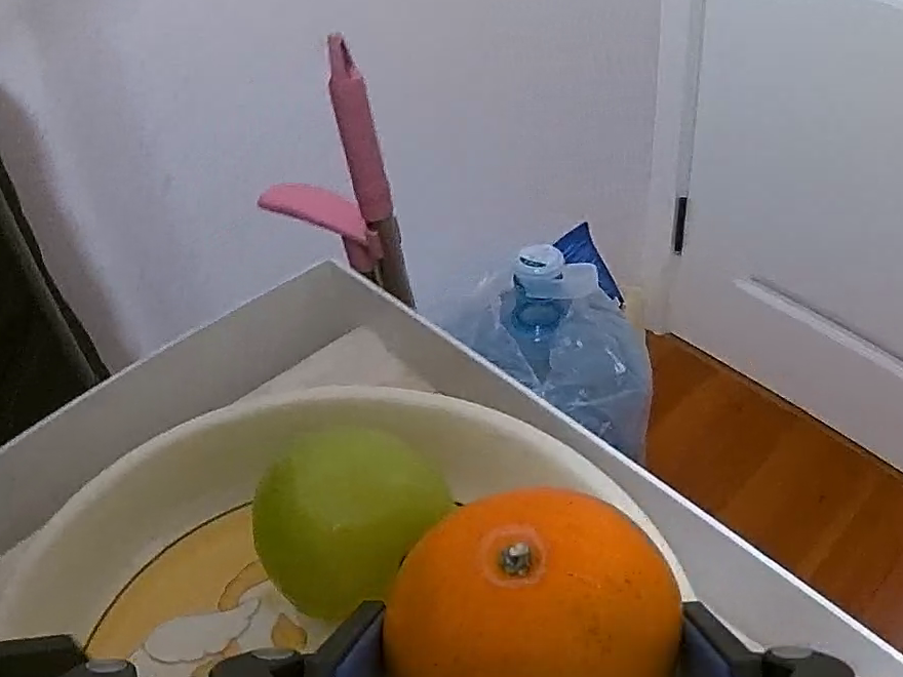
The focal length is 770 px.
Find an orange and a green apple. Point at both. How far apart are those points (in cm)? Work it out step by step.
Orange: at (536, 612), depth ≈ 11.5 cm
Green apple: at (348, 502), depth ≈ 18.4 cm
Gap across the image ≈ 4.6 cm
Depth gap = 18.4 - 11.5 = 6.9 cm
Straight-line distance = √(gap across the image² + depth gap²) = √(4.6² + 6.9²) = 8.3 cm
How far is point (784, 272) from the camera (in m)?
1.16
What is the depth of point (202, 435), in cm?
22.6
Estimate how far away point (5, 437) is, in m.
0.49
